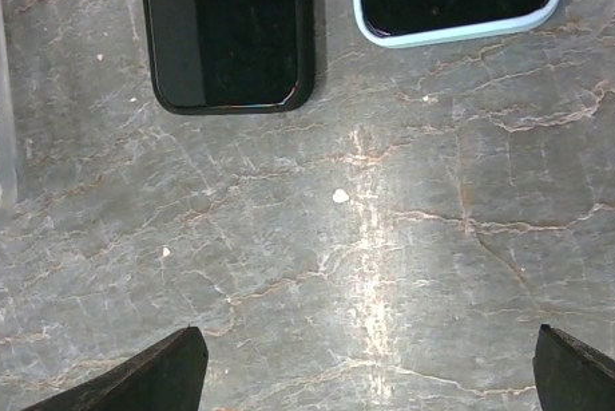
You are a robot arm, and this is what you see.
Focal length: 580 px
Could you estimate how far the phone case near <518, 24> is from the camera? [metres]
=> 0.203 meters
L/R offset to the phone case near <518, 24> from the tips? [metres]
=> Right 0.053 meters
